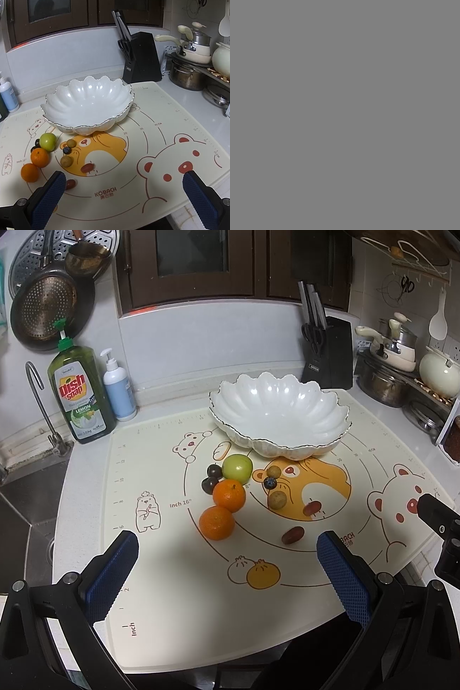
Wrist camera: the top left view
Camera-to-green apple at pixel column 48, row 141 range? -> Depth: 0.319m.
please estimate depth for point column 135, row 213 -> 0.215m.
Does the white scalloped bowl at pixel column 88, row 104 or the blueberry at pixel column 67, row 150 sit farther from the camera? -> Probably the white scalloped bowl.
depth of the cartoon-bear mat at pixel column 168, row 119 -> Looks like 0.426m.
